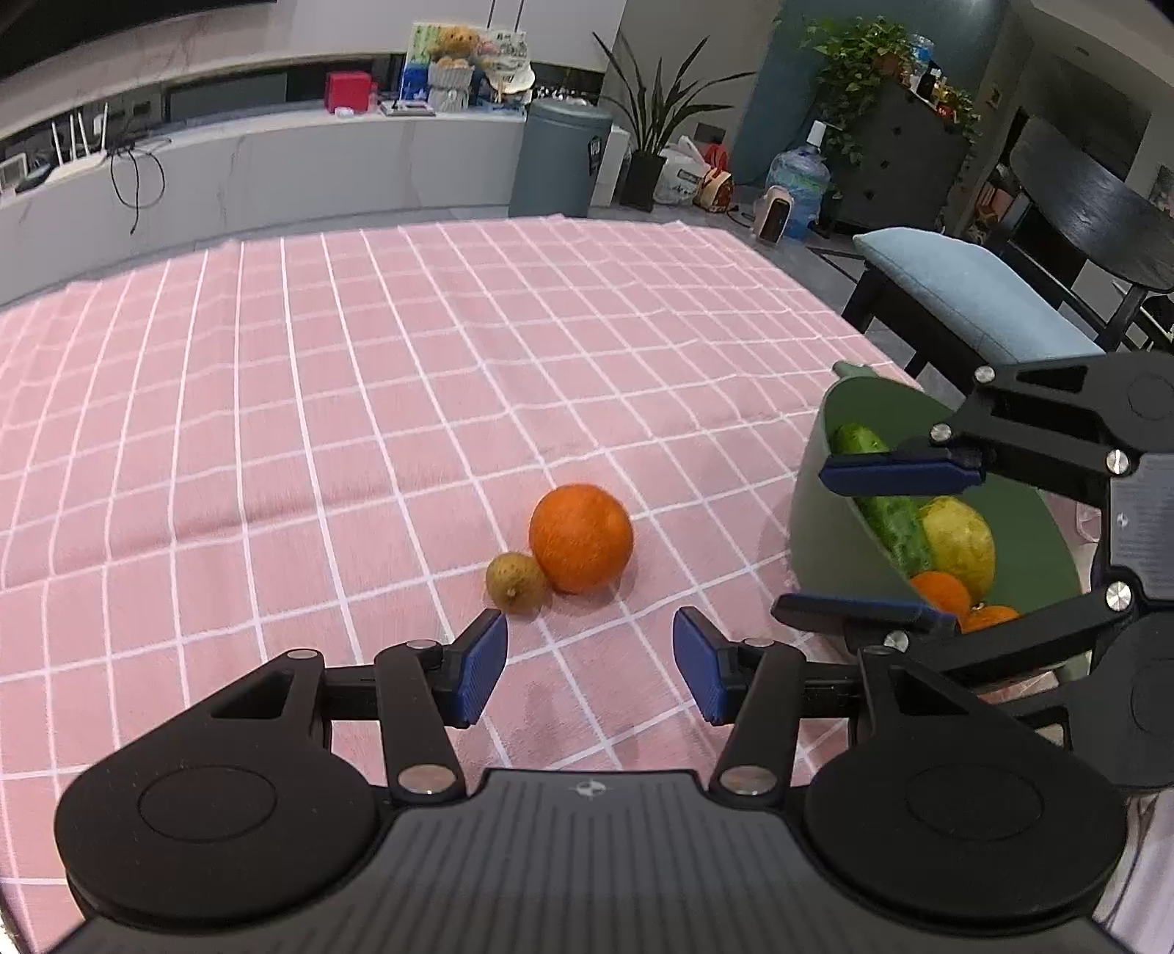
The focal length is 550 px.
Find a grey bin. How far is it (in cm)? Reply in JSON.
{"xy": [564, 140], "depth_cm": 131.3}
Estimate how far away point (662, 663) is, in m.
0.228
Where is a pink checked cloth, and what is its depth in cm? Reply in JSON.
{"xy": [258, 448], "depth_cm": 25.0}
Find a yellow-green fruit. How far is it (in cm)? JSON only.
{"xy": [960, 538], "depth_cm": 25.1}
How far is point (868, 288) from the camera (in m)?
0.700
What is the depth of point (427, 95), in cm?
134.8
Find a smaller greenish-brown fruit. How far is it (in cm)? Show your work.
Pixel: (515, 581)
Edge pixels: (498, 555), (532, 611)
Size in pixels = sqrt((532 - 498)^2 + (611 - 555)^2) = 66 px
True size: about 2.7 cm
Distance = focal length * true size / size in pixels = 550 * 2.7 / 66 = 22.5 cm
